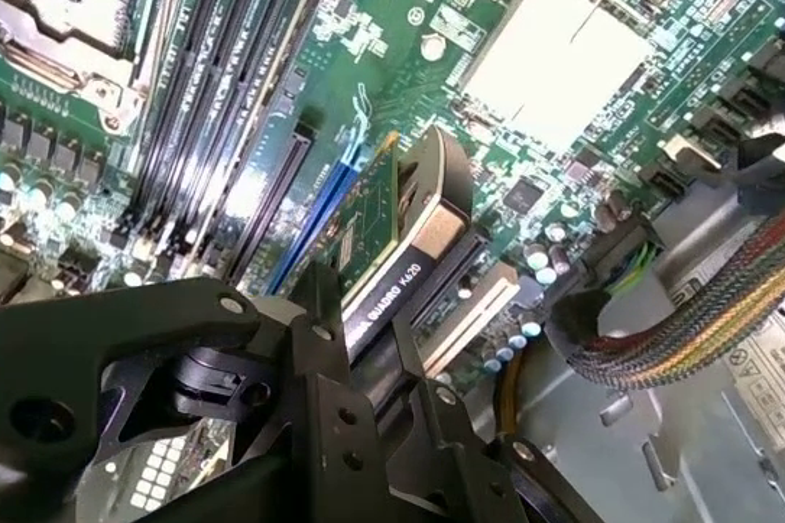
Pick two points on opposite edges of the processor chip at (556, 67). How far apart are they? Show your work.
True span ≈ 4.3 cm
Edge pixels: (503, 27), (605, 103)
Span in pixels = √((605 - 503)² + (103 - 27)²) = 127 px
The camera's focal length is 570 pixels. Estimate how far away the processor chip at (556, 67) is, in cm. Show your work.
Distance = focal length · true span / span in pixels = 570 · 4.3 / 127 = 19.3 cm
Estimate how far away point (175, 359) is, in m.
0.100
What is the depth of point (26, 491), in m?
0.063
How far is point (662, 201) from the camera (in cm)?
21.9
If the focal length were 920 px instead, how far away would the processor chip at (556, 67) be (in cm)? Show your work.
Distance = focal length · true span / span in pixels = 920 · 4.3 / 127 = 31.1 cm
